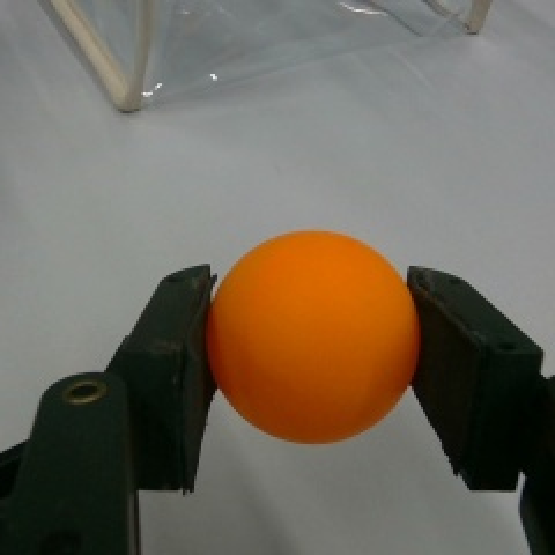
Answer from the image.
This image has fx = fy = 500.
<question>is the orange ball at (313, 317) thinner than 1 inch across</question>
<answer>No.</answer>
